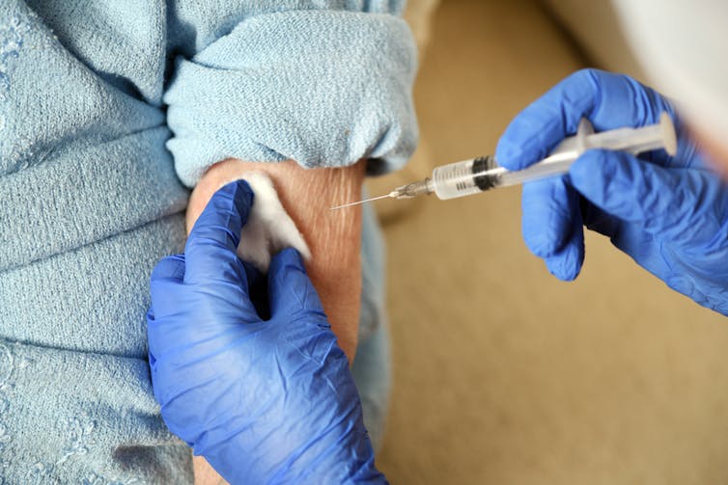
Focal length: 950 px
Give the depth of the cotton ball at 267,226 relative to the camera. Answer in m. Use a full sentence.
In this image, the depth of the cotton ball at 267,226 is roughly 0.414 m.
What's the depth of the point at 139,208 in this frame? Answer in m. Use a full sentence.
From the viewpoint of this photo, the point at 139,208 is 0.397 m away.
From where this photo was taken, how far away is the syringe needle at 365,201? Answer in m. Use a full sentence.
The depth of the syringe needle at 365,201 is 0.423 m.
